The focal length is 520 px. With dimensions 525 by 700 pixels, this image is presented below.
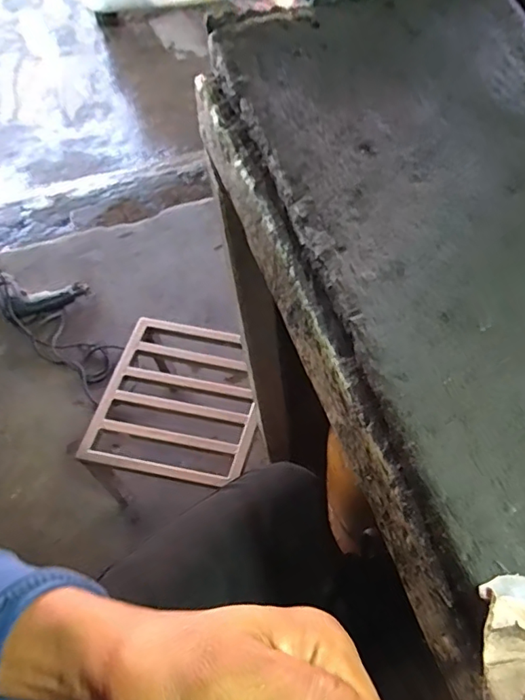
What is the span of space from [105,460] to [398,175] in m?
0.789

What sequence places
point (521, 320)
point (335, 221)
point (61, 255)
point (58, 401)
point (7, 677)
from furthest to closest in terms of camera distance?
point (61, 255)
point (58, 401)
point (335, 221)
point (521, 320)
point (7, 677)

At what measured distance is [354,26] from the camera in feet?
1.748

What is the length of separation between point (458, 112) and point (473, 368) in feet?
0.819

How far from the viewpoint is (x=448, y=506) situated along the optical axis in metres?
0.250

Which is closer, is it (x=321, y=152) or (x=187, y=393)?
(x=321, y=152)

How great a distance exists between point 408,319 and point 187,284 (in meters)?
1.377

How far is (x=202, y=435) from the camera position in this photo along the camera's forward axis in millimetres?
1027

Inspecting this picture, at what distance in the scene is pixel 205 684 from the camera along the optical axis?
15.3cm

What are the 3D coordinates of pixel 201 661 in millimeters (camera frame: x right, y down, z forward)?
(-22, 106, 161)

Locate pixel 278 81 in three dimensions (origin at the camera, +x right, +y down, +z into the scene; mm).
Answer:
(22, -199, 497)

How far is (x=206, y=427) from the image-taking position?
3.405 ft

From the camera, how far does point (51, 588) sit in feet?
0.780

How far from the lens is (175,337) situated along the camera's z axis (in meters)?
1.205

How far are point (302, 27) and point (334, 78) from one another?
0.198 feet

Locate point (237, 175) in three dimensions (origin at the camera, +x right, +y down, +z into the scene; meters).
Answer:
(-0.013, -0.129, 0.490)

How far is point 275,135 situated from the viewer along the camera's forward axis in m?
0.460

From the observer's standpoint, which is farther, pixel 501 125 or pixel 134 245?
pixel 134 245

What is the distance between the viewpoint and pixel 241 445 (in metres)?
1.003

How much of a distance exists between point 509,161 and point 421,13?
192 millimetres

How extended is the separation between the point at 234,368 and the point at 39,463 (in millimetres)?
581

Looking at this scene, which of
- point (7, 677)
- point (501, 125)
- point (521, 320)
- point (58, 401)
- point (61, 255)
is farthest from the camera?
point (61, 255)

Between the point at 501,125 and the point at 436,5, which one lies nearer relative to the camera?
the point at 501,125
